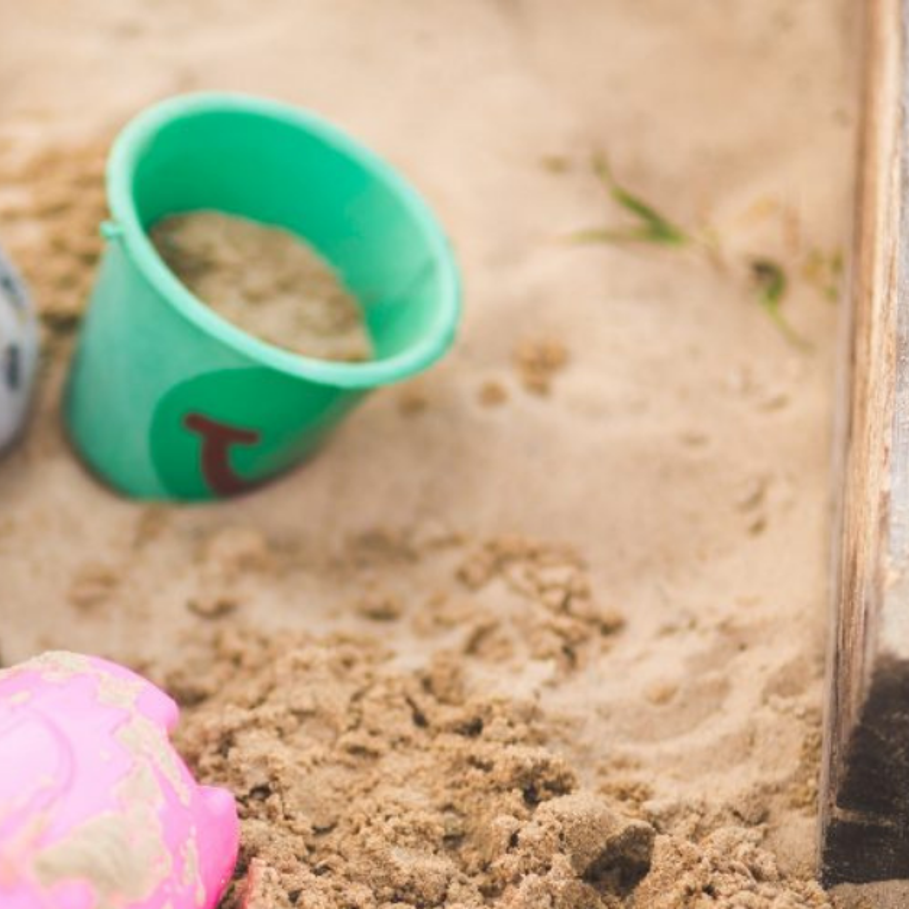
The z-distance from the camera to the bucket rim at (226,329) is 95.8 centimetres.
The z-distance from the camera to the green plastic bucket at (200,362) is 98.2 centimetres.
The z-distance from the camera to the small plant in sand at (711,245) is 116.2 centimetres.
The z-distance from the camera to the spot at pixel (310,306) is 109.2 centimetres.
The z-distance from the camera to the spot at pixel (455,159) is 119.5 centimetres.
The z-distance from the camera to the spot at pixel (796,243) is 115.6 centimetres.
